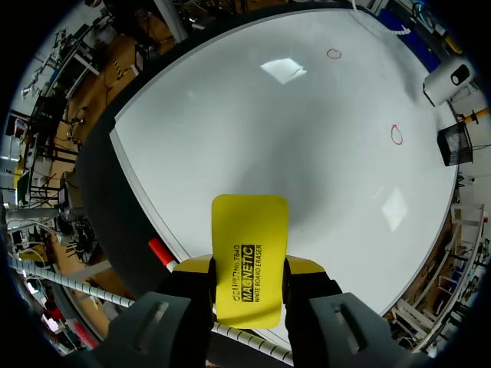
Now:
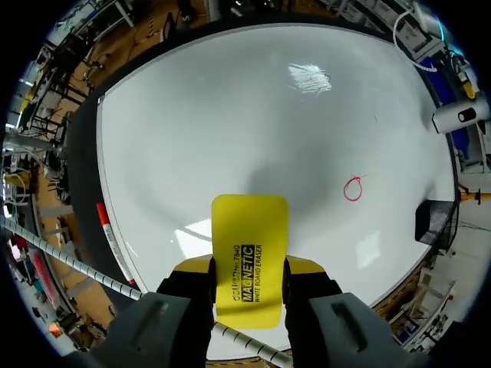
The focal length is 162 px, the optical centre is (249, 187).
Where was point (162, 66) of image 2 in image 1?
[182, 70]
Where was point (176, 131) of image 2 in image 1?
[238, 122]
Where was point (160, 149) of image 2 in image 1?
[226, 145]
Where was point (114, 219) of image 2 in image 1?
[182, 251]
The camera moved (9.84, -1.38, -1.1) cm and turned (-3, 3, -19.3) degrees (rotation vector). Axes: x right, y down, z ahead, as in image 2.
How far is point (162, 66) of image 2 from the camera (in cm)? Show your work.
Same point in image 1: (182, 70)
Lens distortion: too large to triangulate
Depth ≈ 18.2 cm
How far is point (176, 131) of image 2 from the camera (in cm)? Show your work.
Same point in image 1: (238, 122)
Lens distortion: too large to triangulate
Depth ≈ 18.2 cm
